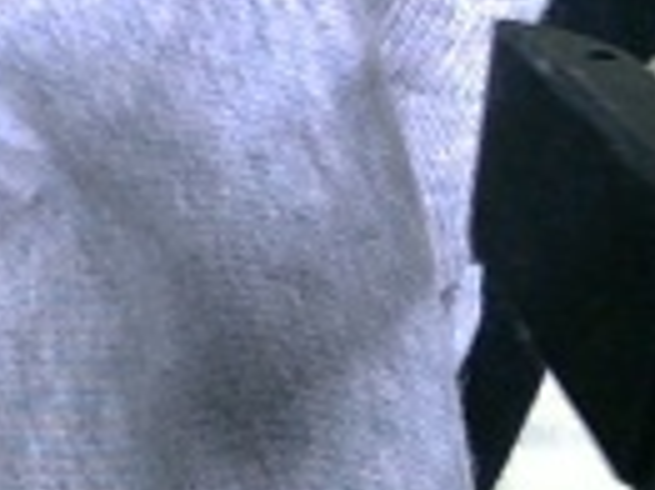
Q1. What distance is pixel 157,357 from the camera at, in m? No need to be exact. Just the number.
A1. 0.13

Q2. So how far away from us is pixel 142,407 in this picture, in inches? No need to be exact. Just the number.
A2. 5

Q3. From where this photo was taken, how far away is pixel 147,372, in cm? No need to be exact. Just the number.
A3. 13

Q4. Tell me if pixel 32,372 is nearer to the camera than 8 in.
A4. yes

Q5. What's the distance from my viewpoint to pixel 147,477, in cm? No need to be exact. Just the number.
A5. 12

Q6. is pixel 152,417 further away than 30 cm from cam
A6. no

